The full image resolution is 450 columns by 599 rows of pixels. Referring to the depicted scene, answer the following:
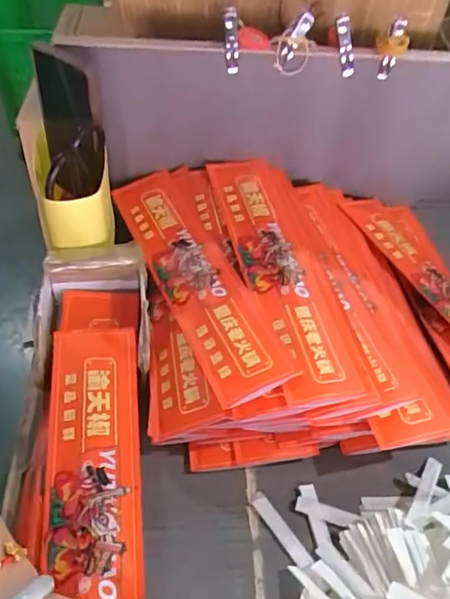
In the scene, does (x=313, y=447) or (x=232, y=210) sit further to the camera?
(x=232, y=210)

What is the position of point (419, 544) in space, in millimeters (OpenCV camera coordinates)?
(149, 187, 407)

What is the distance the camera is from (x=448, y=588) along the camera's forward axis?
0.37m

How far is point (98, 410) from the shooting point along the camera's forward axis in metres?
0.45

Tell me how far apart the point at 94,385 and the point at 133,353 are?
0.05m

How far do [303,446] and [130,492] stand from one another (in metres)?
0.15

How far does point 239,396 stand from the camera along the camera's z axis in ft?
1.44

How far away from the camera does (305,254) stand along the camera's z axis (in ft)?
1.84

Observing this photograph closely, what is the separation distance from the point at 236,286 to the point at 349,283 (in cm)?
12.2

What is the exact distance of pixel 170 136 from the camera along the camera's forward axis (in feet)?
2.53

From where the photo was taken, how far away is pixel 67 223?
0.53 metres

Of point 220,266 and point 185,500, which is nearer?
point 185,500

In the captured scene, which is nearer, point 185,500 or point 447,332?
point 185,500

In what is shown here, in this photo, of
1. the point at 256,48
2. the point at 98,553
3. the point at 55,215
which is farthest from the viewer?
the point at 256,48

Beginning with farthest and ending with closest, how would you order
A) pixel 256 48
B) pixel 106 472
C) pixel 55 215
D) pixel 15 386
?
pixel 15 386 > pixel 256 48 > pixel 55 215 > pixel 106 472

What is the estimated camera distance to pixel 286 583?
410 millimetres

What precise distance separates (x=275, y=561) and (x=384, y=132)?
0.47 metres

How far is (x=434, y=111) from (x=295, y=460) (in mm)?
401

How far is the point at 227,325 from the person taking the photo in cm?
48.3

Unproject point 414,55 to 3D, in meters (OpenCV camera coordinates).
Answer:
(0.200, -0.259, 0.571)

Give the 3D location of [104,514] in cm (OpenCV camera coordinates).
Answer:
(-9.2, 16.4, 40.4)

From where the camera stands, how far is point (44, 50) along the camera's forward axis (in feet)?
1.70

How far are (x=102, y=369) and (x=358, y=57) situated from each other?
41.8 centimetres
